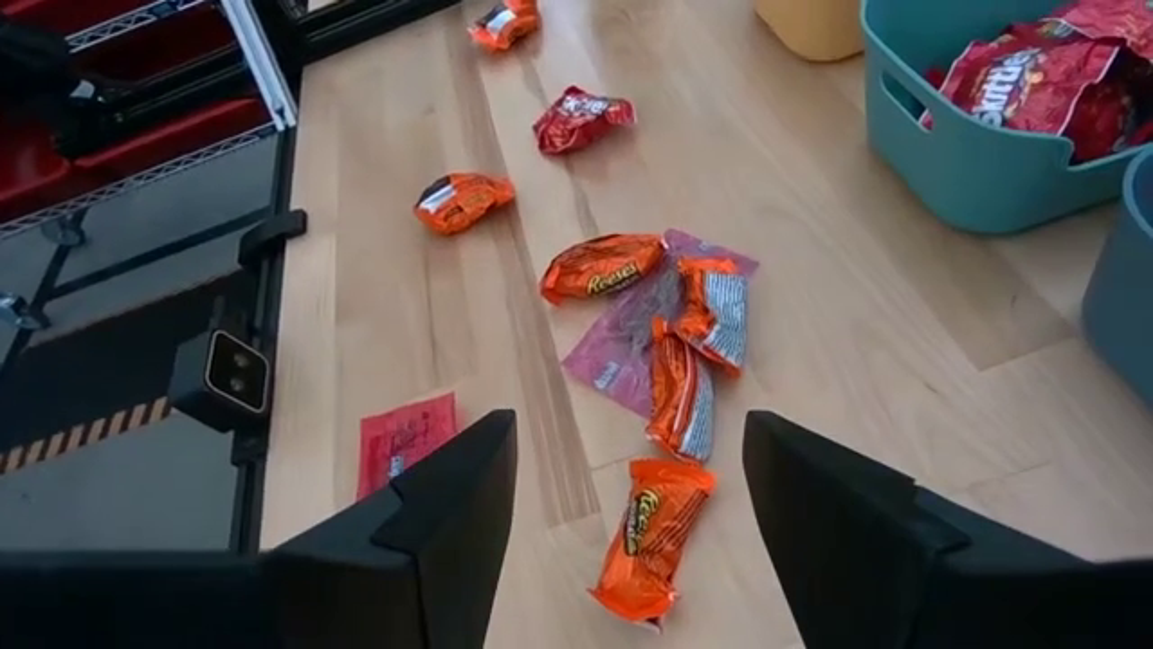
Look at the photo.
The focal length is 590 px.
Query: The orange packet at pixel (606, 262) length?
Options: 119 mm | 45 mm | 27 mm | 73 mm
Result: 73 mm
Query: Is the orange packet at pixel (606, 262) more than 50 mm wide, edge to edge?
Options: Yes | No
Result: No
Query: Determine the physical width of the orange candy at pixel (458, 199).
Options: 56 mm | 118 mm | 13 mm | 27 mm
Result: 56 mm
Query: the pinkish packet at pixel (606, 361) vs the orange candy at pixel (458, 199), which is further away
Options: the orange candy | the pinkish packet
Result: the orange candy
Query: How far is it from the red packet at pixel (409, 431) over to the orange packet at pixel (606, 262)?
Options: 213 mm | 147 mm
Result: 147 mm
